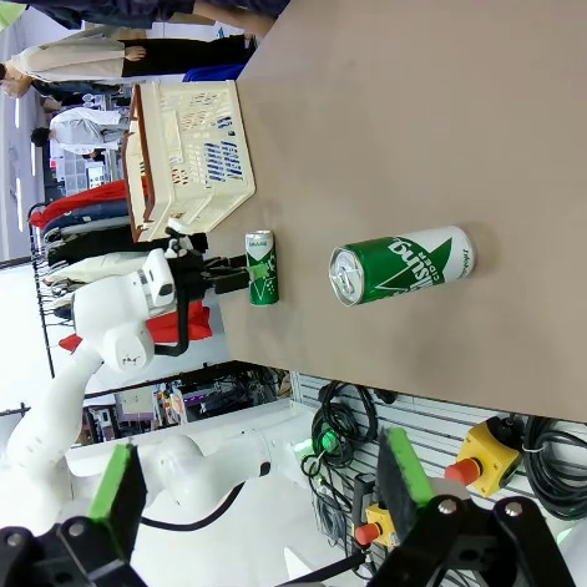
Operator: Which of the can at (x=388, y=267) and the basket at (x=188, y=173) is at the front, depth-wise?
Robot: the can
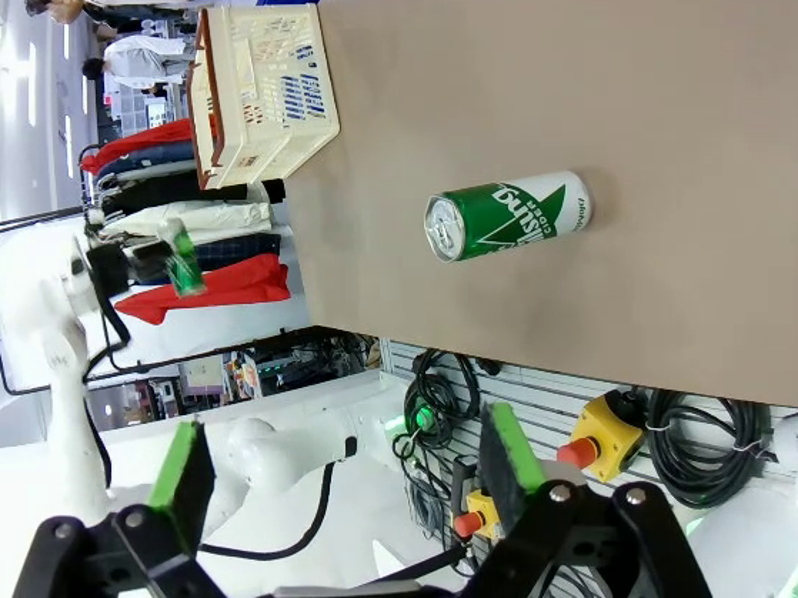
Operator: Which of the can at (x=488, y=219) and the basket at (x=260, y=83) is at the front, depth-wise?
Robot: the can
